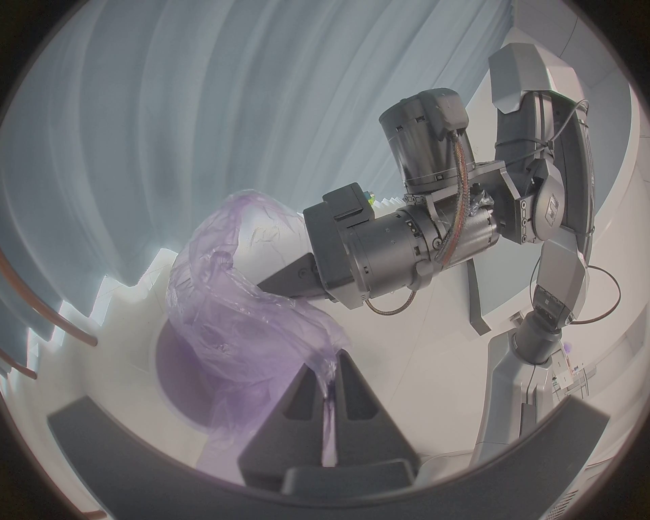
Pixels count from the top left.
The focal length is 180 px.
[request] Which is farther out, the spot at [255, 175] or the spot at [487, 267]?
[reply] The spot at [487, 267].
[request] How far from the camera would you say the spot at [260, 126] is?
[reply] Roughly 346mm.
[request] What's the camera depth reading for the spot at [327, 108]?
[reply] Roughly 420mm.
